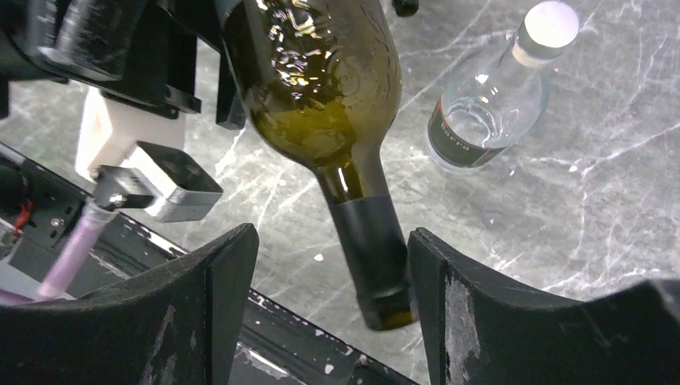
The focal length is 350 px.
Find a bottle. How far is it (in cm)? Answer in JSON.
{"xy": [491, 103], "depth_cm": 29.7}
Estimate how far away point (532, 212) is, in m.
0.42
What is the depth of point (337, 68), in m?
0.14
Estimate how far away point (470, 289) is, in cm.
7.8
